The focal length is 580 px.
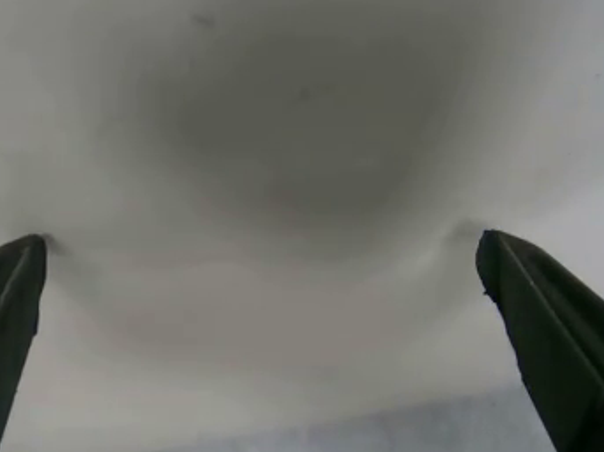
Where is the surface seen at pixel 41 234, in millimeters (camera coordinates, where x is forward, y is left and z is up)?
(130, 62, -2)

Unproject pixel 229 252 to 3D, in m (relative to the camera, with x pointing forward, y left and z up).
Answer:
(0.156, 0.020, -0.007)

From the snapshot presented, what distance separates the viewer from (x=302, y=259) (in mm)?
167

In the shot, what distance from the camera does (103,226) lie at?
13.3 centimetres

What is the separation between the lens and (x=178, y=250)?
150 mm

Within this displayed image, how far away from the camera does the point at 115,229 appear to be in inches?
5.34

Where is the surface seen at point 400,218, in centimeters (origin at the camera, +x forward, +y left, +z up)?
(15.6, -2.5, 0.2)

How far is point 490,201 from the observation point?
15.5 cm

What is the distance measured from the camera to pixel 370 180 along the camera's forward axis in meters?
0.135

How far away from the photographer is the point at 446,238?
0.170 meters

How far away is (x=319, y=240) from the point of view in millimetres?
159

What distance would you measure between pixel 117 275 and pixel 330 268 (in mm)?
63

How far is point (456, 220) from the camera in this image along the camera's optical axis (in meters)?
0.161
